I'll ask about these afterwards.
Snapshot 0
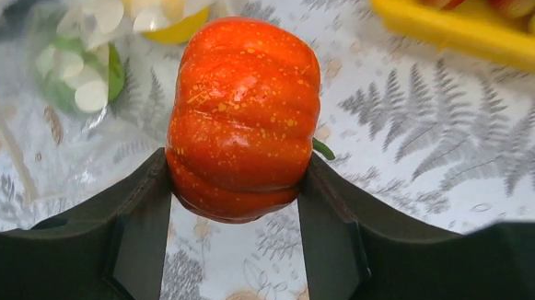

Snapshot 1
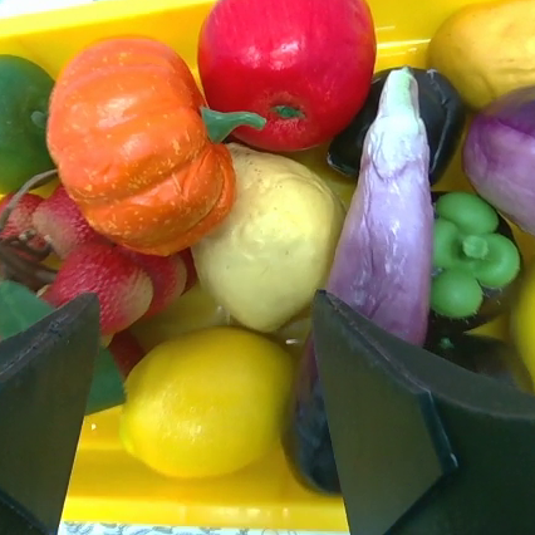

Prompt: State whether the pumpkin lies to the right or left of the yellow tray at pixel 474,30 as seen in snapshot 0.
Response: left

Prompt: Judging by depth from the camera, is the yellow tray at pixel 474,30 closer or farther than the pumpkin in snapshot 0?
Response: farther

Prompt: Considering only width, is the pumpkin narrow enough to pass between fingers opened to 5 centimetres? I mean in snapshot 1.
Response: no

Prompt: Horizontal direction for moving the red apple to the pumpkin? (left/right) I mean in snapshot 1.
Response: left

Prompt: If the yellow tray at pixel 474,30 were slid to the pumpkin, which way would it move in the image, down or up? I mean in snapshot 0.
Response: down

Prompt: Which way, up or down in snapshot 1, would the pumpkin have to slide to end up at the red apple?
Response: up

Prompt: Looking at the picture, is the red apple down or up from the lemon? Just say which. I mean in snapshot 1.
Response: up

